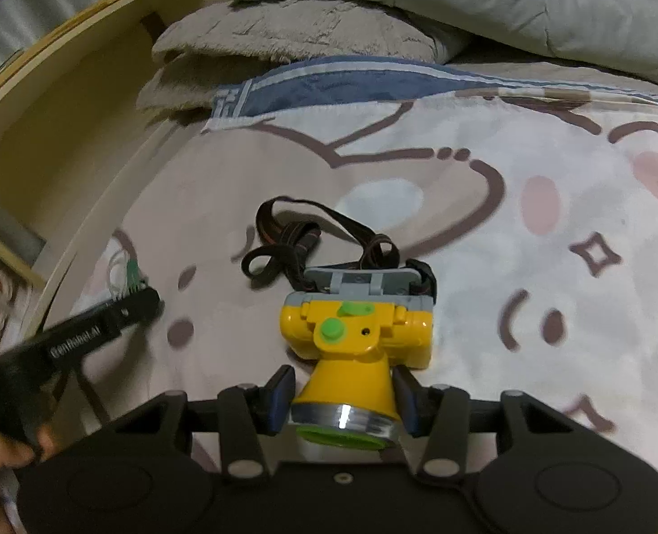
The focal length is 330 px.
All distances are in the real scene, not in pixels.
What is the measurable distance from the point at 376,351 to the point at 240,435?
0.066 metres

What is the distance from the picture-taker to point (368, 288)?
14.4 centimetres

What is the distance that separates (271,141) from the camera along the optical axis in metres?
0.316

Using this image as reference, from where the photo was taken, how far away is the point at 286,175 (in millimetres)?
283

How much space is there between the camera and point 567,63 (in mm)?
291

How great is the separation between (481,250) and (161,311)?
22.9cm

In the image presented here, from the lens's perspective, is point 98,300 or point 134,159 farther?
point 134,159

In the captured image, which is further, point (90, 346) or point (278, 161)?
point (278, 161)

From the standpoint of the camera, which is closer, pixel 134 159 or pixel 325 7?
pixel 325 7

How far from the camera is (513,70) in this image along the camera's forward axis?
1.062 ft

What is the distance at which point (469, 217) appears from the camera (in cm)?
19.8

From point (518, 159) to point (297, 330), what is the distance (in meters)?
0.192

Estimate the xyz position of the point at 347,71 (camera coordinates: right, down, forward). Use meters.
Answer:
(0.018, -0.214, 0.321)

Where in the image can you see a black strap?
(302, 244)

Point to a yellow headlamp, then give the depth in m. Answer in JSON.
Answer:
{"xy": [354, 338], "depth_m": 0.122}

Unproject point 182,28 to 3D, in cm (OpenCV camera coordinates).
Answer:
(-21.8, -35.2, 36.2)

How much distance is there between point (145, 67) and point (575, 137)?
0.902 m

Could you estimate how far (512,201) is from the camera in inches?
7.48

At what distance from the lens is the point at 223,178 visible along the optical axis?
1.008ft
